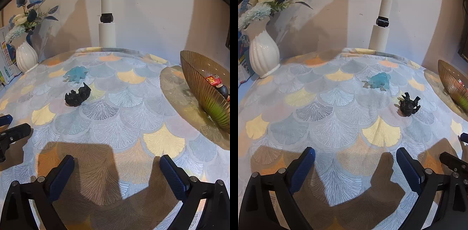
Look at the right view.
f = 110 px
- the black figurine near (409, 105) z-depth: 6.3 in.
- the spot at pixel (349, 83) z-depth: 7.9 in.
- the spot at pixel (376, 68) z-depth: 9.0 in.
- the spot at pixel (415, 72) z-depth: 10.8 in.
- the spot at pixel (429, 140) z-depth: 5.4 in.
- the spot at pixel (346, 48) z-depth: 10.5 in.
